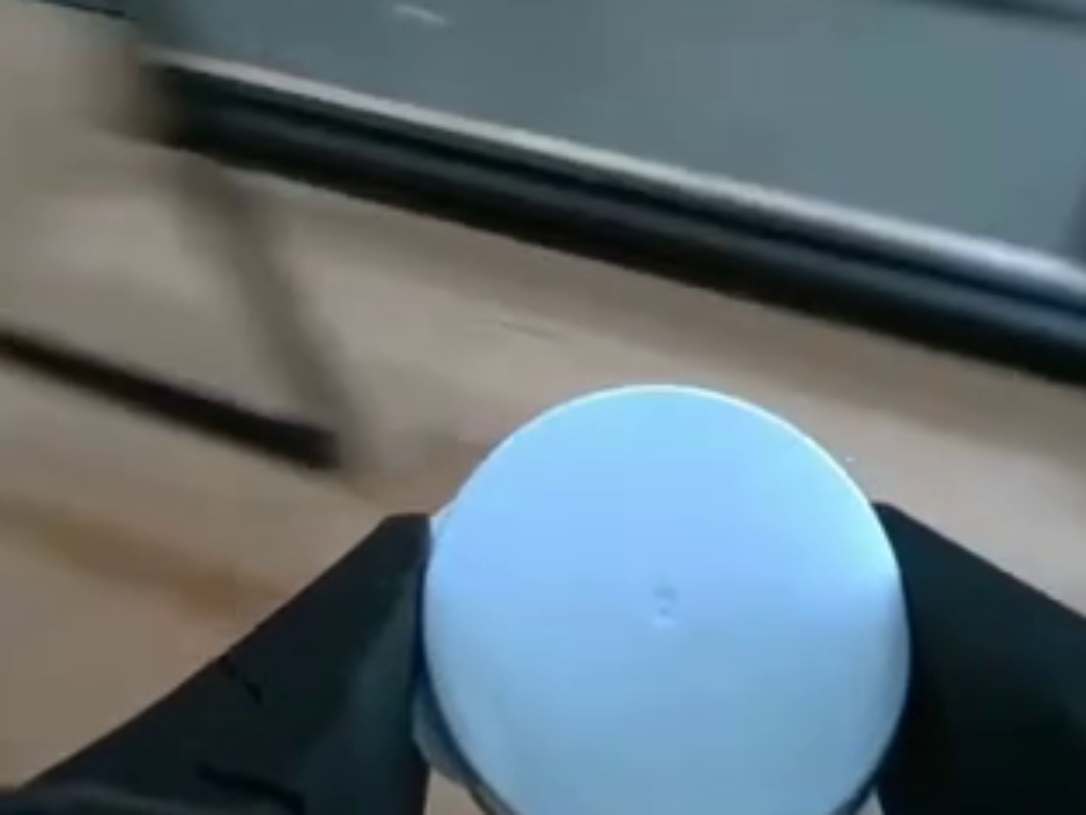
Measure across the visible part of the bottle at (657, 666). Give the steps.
Actual size: about 3.9 cm
Endpoints: (479, 801), (869, 507)
Size in pixels = sqrt((869 - 479)^2 + (801 - 507)^2) = 488 px
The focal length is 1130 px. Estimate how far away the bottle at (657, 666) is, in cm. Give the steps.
Distance from the camera = focal length * actual size / size in pixels = 1130 * 3.9 / 488 = 9.0 cm
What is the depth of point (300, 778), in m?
0.062
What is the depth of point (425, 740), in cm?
9.1
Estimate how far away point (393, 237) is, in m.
0.361
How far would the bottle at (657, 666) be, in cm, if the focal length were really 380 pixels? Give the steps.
Distance from the camera = focal length * actual size / size in pixels = 380 * 3.9 / 488 = 3.0 cm
